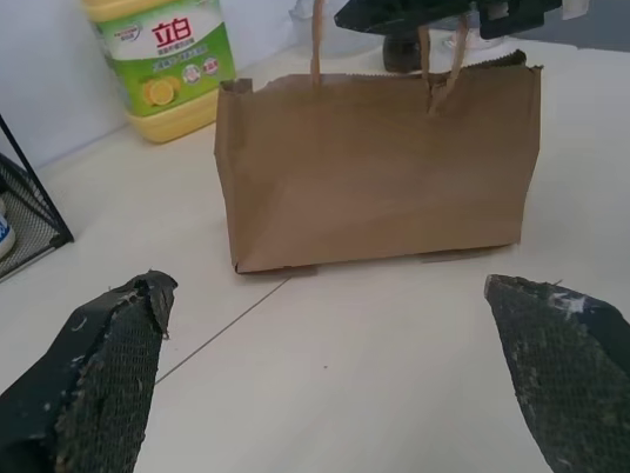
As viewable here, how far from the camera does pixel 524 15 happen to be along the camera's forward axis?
21.1 centimetres

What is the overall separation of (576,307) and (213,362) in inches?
9.87

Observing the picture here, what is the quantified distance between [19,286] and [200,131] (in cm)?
27.6

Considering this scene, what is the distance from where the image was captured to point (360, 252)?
32.7 cm

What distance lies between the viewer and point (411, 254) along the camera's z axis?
344mm

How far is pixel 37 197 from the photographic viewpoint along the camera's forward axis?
39.3 centimetres

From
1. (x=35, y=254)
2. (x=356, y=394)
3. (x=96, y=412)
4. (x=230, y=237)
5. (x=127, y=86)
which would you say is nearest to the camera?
(x=96, y=412)

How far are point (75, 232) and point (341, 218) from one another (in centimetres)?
27.1

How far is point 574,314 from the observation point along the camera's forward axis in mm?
75

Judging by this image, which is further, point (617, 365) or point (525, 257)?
point (525, 257)

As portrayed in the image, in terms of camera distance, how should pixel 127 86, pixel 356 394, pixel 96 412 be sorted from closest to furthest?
1. pixel 96 412
2. pixel 356 394
3. pixel 127 86

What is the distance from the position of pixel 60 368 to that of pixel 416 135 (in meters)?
0.27

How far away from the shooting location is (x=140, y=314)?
8.3 centimetres

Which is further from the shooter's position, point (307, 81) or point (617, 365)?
point (307, 81)

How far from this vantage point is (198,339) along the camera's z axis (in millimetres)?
309

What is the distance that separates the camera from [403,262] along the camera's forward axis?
0.34 meters

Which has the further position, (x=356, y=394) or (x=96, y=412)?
(x=356, y=394)

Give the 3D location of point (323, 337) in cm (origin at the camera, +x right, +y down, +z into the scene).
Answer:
(0.5, 6.5, 29.7)

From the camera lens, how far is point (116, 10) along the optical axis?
0.45m

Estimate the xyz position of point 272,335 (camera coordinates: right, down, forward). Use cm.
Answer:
(-2.9, 6.6, 30.4)

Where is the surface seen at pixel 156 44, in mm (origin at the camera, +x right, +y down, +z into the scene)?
(-168, -204, 486)

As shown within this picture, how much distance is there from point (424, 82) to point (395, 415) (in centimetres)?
19.4

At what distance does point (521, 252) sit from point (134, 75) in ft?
1.36
